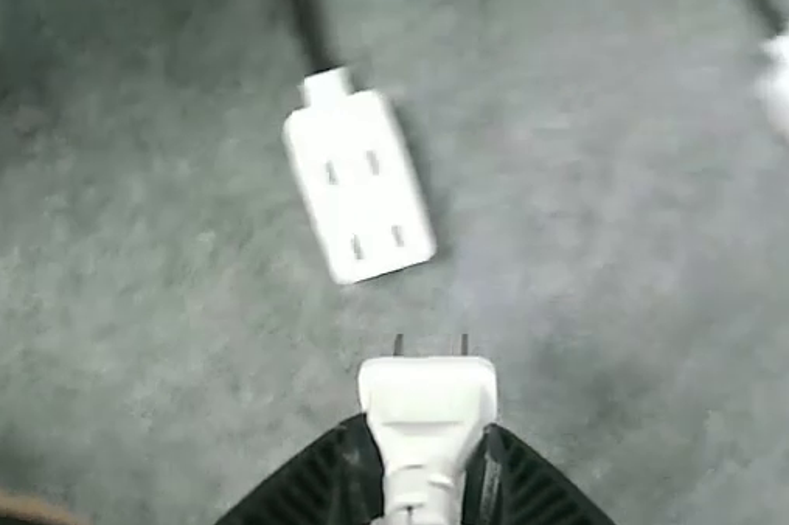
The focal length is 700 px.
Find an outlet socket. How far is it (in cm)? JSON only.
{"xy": [361, 205], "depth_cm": 21.4}
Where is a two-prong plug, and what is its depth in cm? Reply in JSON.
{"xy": [427, 398], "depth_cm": 12.7}
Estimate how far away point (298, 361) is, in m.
0.24
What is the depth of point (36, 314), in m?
0.21
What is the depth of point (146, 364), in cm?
22.8
